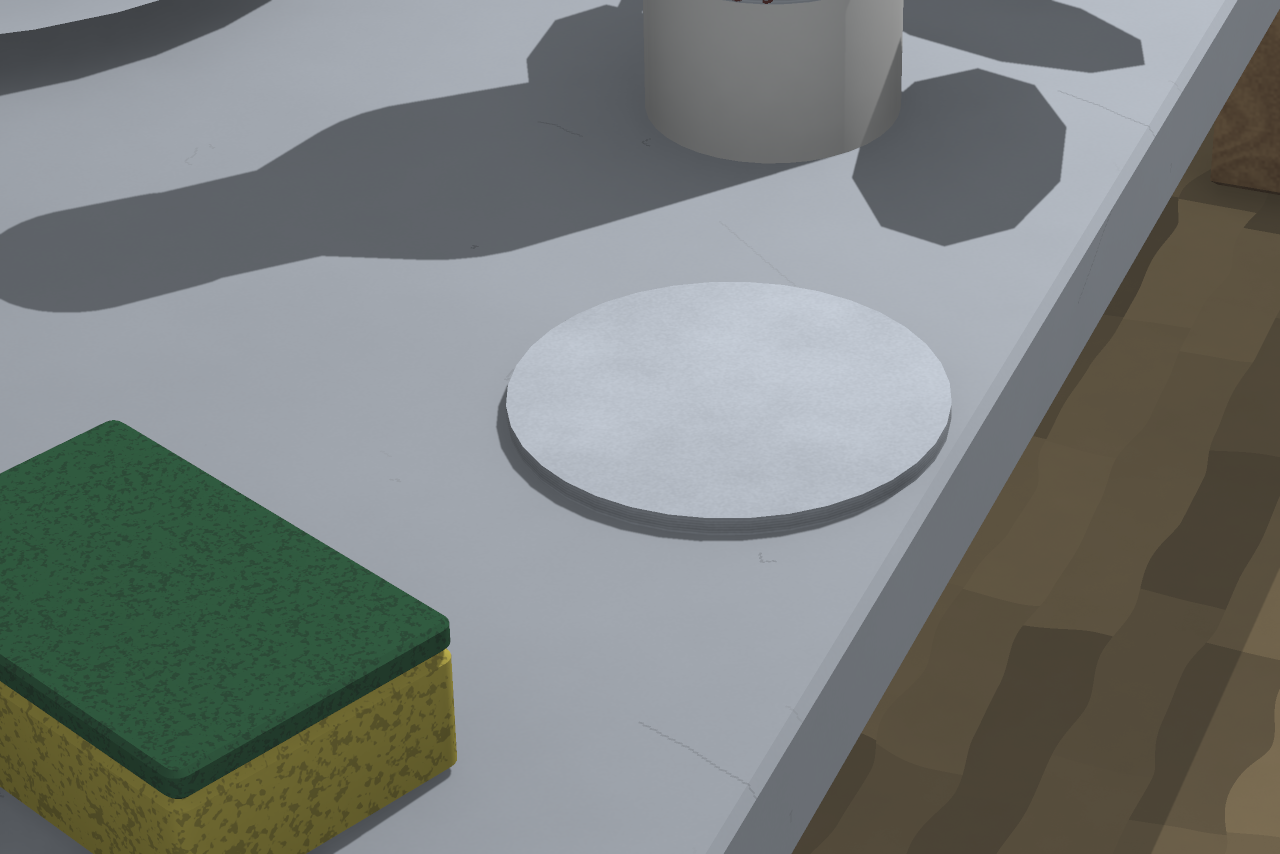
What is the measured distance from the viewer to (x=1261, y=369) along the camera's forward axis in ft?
6.831

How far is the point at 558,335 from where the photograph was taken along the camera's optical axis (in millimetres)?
764

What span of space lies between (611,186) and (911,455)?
0.438 ft

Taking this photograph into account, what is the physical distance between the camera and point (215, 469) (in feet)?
2.397

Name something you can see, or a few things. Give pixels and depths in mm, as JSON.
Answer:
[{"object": "coaster", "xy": [728, 408], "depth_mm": 739}]

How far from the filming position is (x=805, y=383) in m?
0.746

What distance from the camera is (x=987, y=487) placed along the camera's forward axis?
75.8 centimetres

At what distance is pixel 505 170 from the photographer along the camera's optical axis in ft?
2.734

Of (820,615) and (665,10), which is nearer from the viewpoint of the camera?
(820,615)

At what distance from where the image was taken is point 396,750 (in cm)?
63.2

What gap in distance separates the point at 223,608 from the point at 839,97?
9.88 inches

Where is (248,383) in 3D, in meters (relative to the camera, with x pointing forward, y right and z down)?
(0.758, -0.081, -0.009)

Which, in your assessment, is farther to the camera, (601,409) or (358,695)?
(601,409)

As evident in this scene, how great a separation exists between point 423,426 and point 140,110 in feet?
0.520

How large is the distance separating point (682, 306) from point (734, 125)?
73mm

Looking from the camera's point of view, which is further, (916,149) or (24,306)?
(916,149)

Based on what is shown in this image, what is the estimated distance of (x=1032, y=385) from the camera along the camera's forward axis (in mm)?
778

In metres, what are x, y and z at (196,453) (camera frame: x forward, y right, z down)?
(0.736, -0.089, 0.005)
